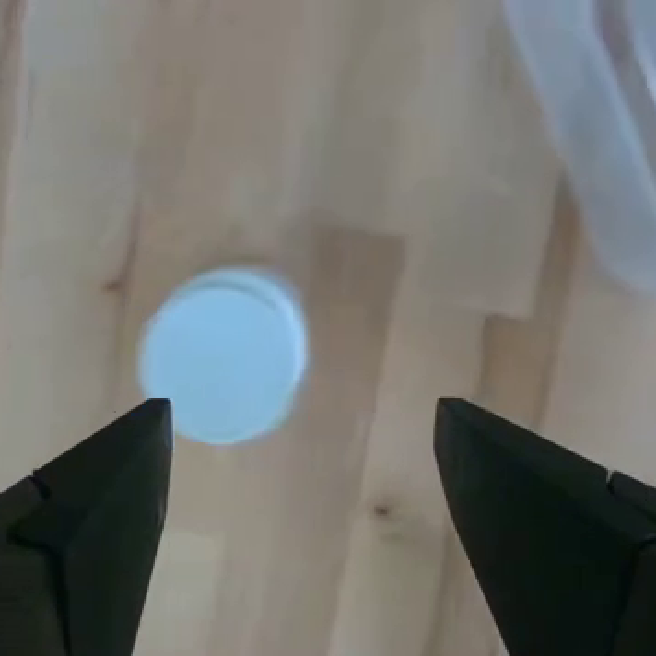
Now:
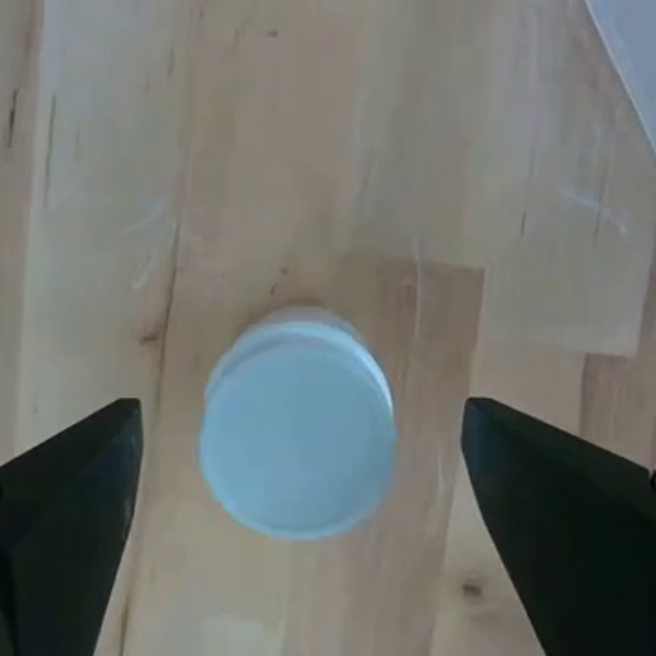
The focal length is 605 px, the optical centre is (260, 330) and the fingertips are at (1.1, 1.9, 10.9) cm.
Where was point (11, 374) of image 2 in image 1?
out of view
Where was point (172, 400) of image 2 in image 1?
[128, 339]
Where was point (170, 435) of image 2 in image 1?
[125, 366]
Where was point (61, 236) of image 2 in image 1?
[36, 194]
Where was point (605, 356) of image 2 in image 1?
[503, 318]
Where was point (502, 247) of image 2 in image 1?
[422, 220]
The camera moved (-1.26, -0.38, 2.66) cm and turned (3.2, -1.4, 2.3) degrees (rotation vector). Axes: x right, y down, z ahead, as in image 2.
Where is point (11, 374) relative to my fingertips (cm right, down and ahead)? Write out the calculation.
In image 1: out of view, so can't triangulate
Estimated depth ≈ 18.8 cm
Right of the camera = (x − centre x) × depth / focal length = (11 − 260) × 18.8 / 605 = -7.7 cm
Down from the camera = (y − centre y) × depth / focal length = (374 − 330) × 18.8 / 605 = 1.4 cm
Offset = (right, down, depth) − fingertips = (-7.7, 1.4, 18.8) − (1.1, 1.9, 10.9) = (-8.8, -0.5, 7.9) cm
Would closing now pinch that exact spot? no
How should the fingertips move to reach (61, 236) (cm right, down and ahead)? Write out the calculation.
In image 1: (36, 194)
Lens distortion: small
Corrected for the turn = (36, 194) rotated by (-3.2, 1.4, -2.3) degrees = (50, 239)
Parallax in x = 50 − 61 = -11 px
Pixels from centre = 50 − 260 = -210 px
Depth = (focal length × move right − pixels from centre × move ahead) / parallax = (605 × (-1.26) − (-210) × 2.66) / (-11) = (-762.3 − (-558.6)) / (-11) = -203.7 / (-11) = 18.5 cm
Right of the camera = (x − centre x) × depth / focal length = (61 − 260) × 18.5 / 605 = -6.1 cm
Down from the camera = (y − centre y) × depth / focal length = (236 − 330) × 18.5 / 605 = -2.9 cm
Offset = (right, down, depth) − fingertips = (-6.1, -2.9, 18.5) − (1.1, 1.9, 10.9) = (-7.2, -4.8, 7.6) cm
Would closing now pinch that exact spot? no
